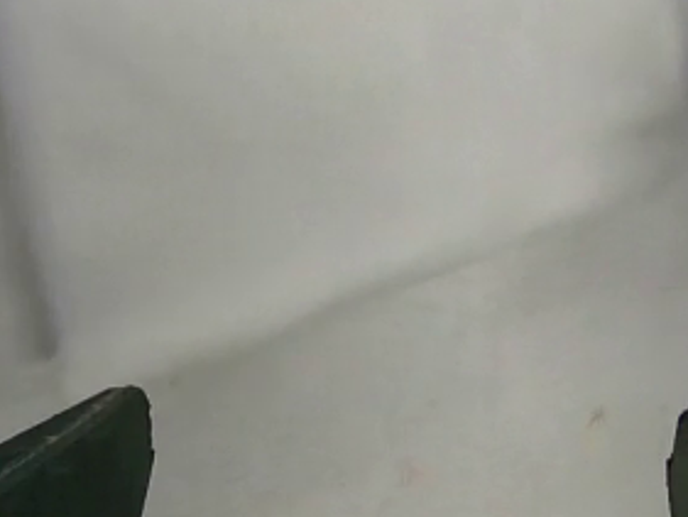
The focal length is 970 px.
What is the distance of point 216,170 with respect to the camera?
24.1 cm

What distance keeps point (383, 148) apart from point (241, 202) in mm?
48

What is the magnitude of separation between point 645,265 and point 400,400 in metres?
0.131

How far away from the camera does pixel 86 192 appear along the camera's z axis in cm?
22.2

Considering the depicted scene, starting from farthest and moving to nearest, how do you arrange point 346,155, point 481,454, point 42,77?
point 481,454 > point 346,155 > point 42,77

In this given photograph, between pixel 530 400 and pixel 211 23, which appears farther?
pixel 530 400

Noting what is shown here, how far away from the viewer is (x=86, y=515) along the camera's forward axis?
0.127 metres

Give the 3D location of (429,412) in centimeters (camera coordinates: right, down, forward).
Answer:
(2.8, 4.9, 30.6)

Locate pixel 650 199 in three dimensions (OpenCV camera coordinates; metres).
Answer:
(0.118, -0.023, 0.363)

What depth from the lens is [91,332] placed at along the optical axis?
228mm

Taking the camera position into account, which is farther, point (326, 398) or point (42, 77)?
point (326, 398)

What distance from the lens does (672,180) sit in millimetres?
371

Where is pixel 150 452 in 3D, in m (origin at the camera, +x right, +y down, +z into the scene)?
(-0.031, 0.031, 0.156)

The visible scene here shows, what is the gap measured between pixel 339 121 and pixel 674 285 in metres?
0.191

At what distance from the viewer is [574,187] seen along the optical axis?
33.1 cm

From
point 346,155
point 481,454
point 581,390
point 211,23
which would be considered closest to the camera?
point 211,23

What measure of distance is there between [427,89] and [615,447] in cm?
18.1

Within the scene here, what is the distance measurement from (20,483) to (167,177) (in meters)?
0.133

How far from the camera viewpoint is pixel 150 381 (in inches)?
9.43

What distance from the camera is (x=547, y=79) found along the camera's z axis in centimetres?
31.2

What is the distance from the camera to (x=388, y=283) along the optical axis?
0.931 ft

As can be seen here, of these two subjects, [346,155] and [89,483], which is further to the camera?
[346,155]

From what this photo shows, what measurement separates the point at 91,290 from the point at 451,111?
120 mm
